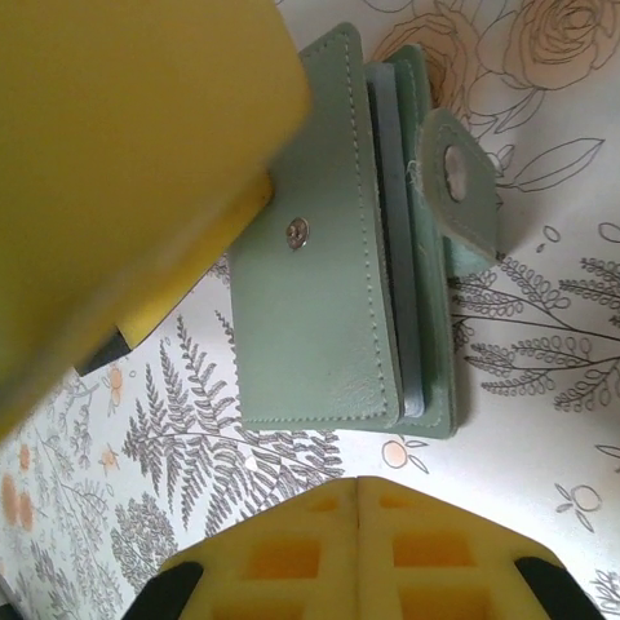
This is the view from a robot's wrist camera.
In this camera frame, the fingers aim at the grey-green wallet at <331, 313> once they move up.
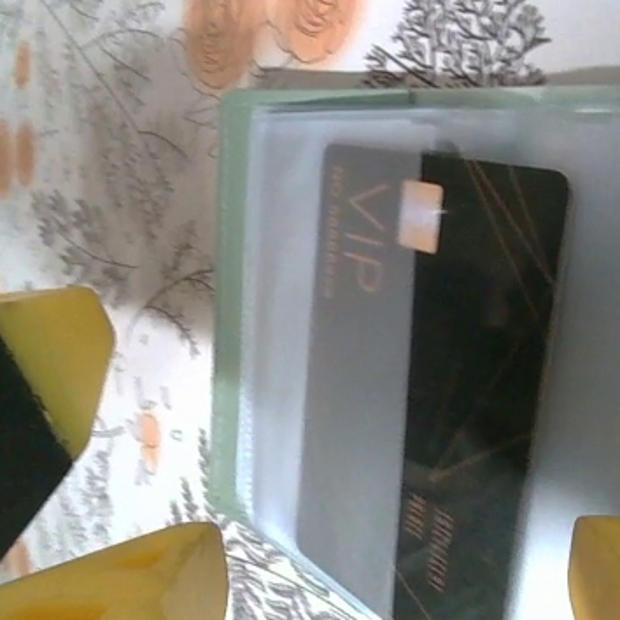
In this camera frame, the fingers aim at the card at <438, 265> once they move up.
